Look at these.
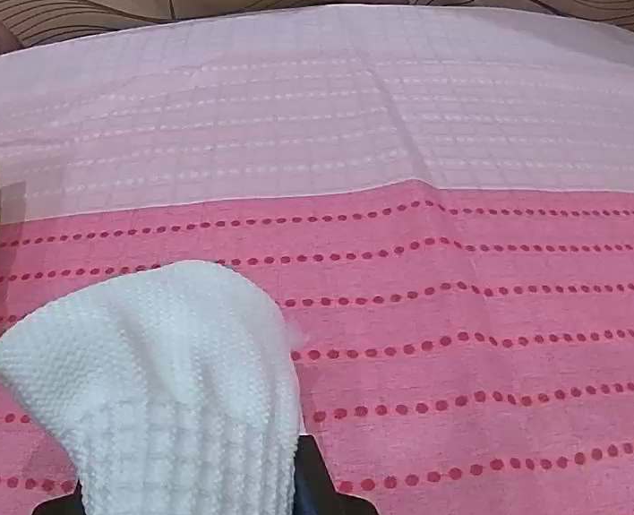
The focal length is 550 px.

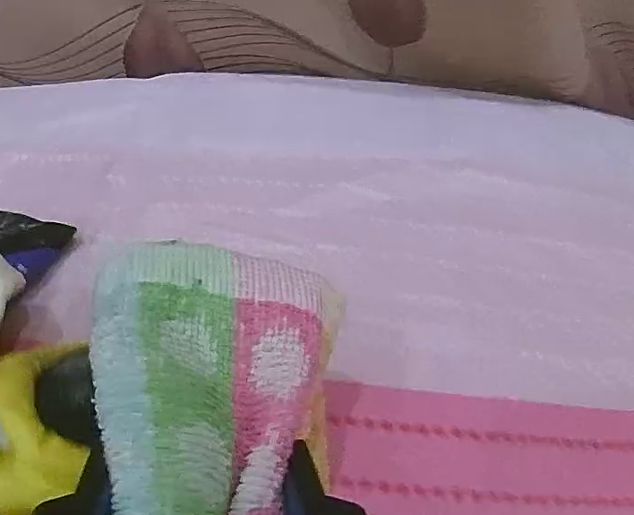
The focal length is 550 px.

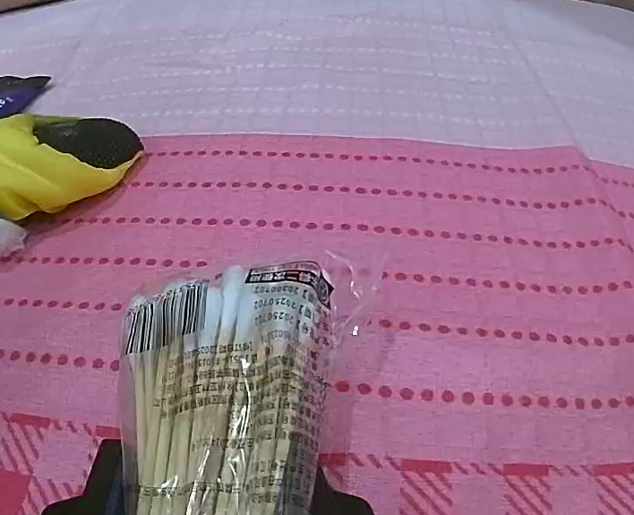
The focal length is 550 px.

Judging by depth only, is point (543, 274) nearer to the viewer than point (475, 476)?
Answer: nope
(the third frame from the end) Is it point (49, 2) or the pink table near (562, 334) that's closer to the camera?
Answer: the pink table near (562, 334)
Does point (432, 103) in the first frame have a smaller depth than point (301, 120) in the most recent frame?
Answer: nope
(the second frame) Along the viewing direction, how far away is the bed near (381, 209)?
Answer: around 27.1cm
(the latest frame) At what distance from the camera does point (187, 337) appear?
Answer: around 10.3cm
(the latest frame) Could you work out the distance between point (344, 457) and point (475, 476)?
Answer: around 3.1cm
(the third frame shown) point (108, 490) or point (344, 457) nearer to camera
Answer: point (108, 490)
